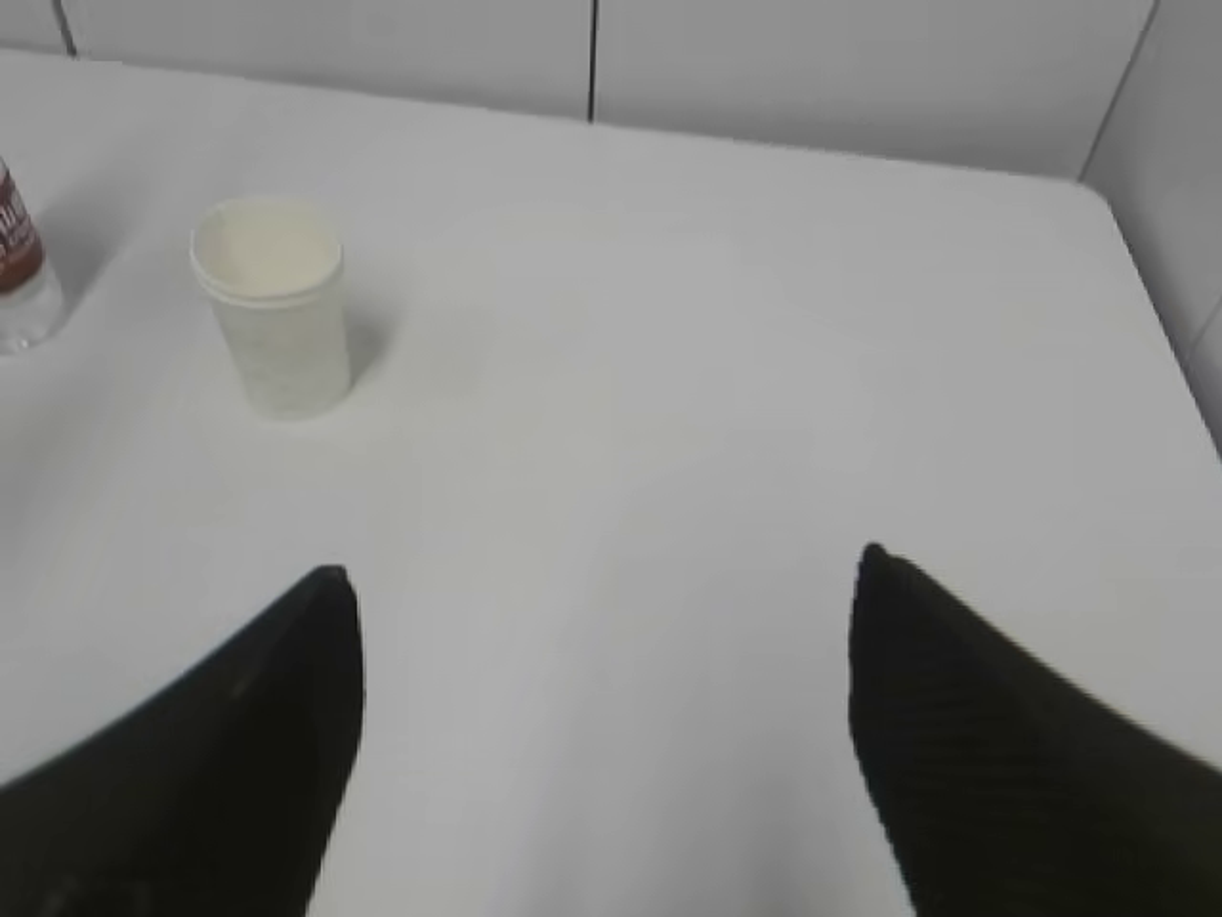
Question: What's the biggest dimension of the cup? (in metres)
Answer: ~0.108 m

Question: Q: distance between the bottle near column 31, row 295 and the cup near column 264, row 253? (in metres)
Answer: ~0.131 m

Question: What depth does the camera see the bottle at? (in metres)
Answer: ~0.490 m

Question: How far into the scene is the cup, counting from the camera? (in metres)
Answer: ~0.470 m

